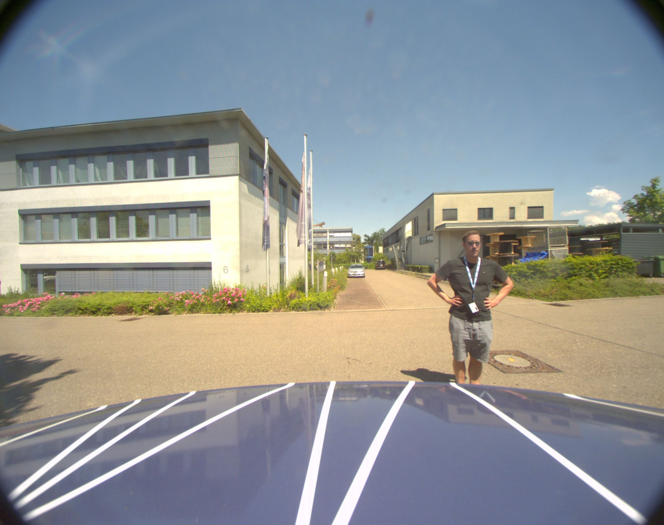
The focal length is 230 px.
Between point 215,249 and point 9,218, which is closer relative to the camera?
point 215,249

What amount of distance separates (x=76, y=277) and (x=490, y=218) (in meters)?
35.1

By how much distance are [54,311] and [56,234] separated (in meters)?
7.87

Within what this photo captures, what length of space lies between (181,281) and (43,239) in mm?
9401

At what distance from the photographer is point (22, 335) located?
22.4 ft

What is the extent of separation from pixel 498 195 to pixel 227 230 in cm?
2794

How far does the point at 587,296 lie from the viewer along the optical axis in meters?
8.27

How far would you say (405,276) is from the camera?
25629mm

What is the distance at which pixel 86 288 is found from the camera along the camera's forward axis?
13390 mm

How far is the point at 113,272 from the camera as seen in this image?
42.9 feet

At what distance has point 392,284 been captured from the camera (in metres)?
16.9

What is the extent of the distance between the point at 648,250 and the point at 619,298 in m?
12.4

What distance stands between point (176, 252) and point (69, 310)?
4.61 metres

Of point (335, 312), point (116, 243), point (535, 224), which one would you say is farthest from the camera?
point (535, 224)

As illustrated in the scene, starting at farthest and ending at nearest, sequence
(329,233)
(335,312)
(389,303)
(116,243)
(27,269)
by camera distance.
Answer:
1. (329,233)
2. (27,269)
3. (116,243)
4. (389,303)
5. (335,312)

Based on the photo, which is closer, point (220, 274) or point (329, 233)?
point (220, 274)

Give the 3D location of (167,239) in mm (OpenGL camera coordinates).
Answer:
(-9765, 1538, -13743)

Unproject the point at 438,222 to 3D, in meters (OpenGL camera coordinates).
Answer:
(11.91, 4.77, -26.32)

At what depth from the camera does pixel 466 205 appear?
26.0 metres

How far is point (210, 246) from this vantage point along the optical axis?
39.7 feet

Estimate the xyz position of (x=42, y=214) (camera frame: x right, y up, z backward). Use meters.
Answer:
(-16.90, 2.93, -13.55)

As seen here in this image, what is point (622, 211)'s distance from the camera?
21892mm
